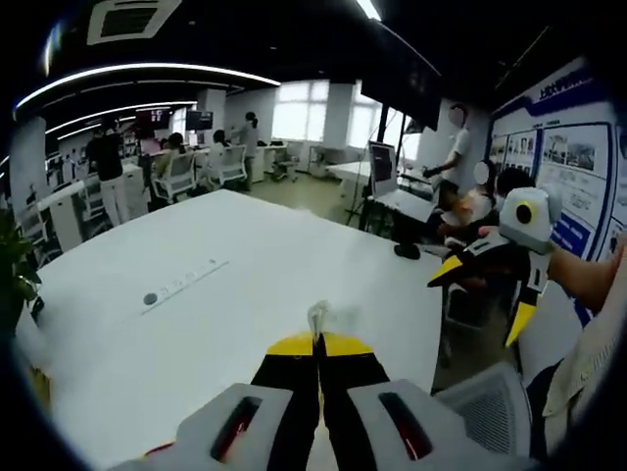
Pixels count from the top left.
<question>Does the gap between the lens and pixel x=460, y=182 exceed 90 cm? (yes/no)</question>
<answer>Yes</answer>
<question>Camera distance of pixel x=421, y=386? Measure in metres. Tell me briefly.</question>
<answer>Relative to the camera, pixel x=421, y=386 sits at a depth of 0.264 m.</answer>
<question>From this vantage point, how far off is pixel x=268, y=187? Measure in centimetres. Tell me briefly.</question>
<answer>Pixel x=268, y=187 lies at roughly 397.5 cm from the camera.</answer>
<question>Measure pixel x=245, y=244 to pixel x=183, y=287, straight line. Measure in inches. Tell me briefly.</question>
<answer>The estimated distance from pixel x=183, y=287 to pixel x=245, y=244 is 9.9 in.</answer>
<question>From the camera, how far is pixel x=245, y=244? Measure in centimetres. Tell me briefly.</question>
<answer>From the viewpoint of this photo, pixel x=245, y=244 is 62.9 cm away.</answer>
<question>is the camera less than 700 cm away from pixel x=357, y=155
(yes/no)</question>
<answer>Yes</answer>
